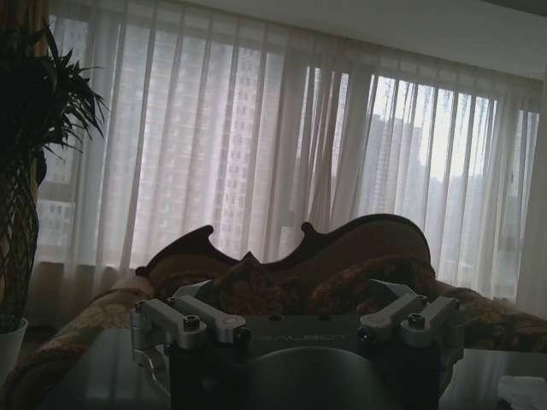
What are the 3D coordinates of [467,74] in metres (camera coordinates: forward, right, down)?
(2.720, 1.571, -1.075)

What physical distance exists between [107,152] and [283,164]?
120.6 cm

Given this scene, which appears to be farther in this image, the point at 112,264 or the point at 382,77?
the point at 382,77

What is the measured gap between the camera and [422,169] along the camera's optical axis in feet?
8.817

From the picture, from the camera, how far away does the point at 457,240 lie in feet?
8.943

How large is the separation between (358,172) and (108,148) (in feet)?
5.913

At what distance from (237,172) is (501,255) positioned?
2341 mm

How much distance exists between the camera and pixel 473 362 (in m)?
0.636

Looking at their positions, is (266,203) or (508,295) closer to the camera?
(266,203)

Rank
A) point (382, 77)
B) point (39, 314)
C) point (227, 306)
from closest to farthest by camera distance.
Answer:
point (227, 306) → point (39, 314) → point (382, 77)

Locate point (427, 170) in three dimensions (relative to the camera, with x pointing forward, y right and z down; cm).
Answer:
(269.3, 123.3, -29.0)

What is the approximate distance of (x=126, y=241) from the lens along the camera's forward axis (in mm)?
2267

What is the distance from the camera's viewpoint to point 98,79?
2231 mm

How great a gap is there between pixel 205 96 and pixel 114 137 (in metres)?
0.679

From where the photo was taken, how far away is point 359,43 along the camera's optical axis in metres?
2.548

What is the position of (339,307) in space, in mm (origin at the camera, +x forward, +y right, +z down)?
(1603, 312, 482)

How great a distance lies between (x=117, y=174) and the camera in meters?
2.257

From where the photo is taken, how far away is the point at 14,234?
1.569 meters

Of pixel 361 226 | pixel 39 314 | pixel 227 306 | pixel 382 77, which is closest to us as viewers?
pixel 227 306

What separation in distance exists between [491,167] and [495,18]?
134.6cm

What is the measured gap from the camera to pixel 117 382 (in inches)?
17.40

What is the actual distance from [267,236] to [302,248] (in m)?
0.599

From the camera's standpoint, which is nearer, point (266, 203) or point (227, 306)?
point (227, 306)
